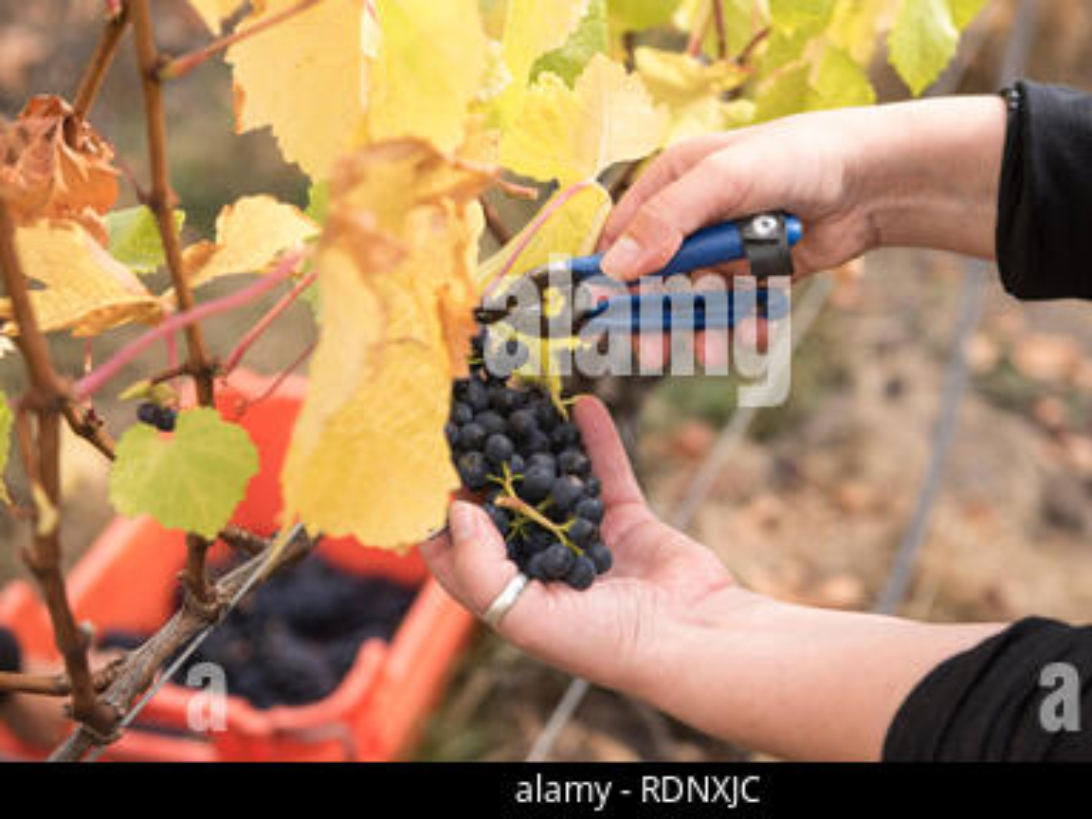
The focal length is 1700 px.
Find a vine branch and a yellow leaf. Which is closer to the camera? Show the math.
Vine branch: at (172, 646), depth ≈ 82.0 cm
Yellow leaf: at (388, 345), depth ≈ 73.3 cm
Comparison: 73.3 < 82.0
Answer: yellow leaf
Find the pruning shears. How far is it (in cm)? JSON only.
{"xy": [669, 308], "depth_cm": 95.3}
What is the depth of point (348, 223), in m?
0.683
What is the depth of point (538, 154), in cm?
87.1
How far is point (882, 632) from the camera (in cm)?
89.2
